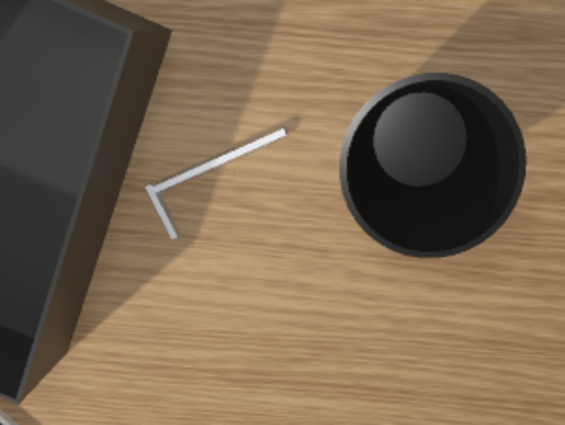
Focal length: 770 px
Please report the distance between the lens and the cup at pixel x=433, y=164. Use inches.
=> 16.1 in
Is the hex key at pixel x=206, y=168 in excess of 7.8 in from the lens? Reply YES or NO.
=> YES
Estimate depth: the surface at x=179, y=192. Use inches.
=> 17.0 in
is the camera less than 8 in away from the surface at x=396, y=375
Reply YES or NO.
=> NO
What's the camera's distance to the surface at x=8, y=60? Use inches.
=> 16.7 in
In three-dimensional space, how far apart are the hex key at pixel x=206, y=168 and the cup at pixel x=433, y=164? Use inches.
=> 4.8 in
Where along the depth axis is the surface at x=99, y=215, counting from the camera? Use inches.
=> 16.2 in
